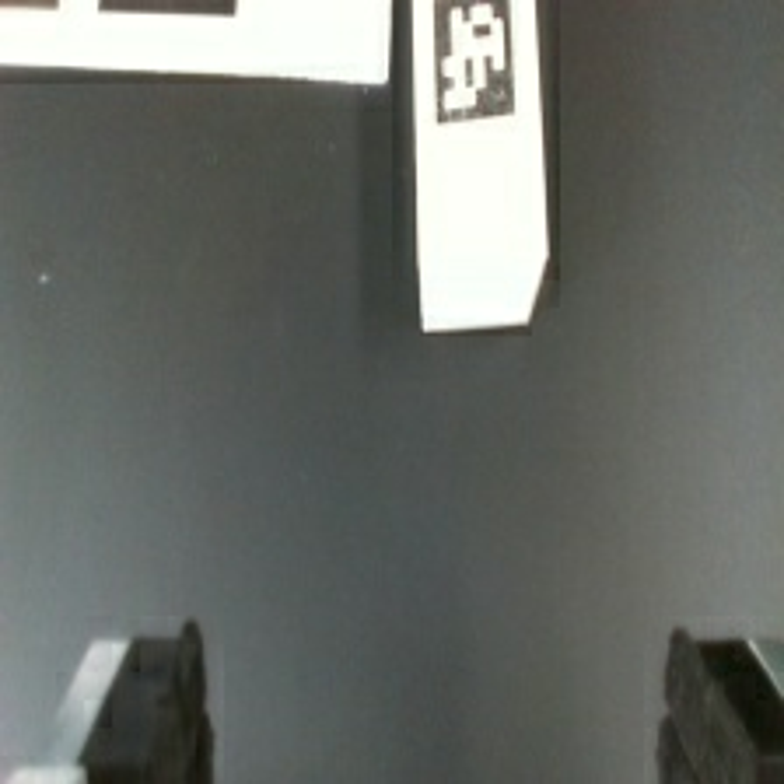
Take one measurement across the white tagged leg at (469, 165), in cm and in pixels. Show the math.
Physical size ≈ 3.1 cm
Opposite edges: (418, 167), (548, 163)
Apparent size = √((548 − 418)² + (167 − 163)²) = 130 px
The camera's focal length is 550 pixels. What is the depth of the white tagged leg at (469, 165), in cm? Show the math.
Distance from the camera = focal length × physical size / apparent size = 550 × 3.1 / 130 = 13.1 cm
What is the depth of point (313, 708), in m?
0.148
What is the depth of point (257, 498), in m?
0.158
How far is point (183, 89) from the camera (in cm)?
17.6
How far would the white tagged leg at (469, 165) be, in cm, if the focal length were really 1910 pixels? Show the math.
Distance from the camera = focal length × physical size / apparent size = 1910 × 3.1 / 130 = 45.5 cm
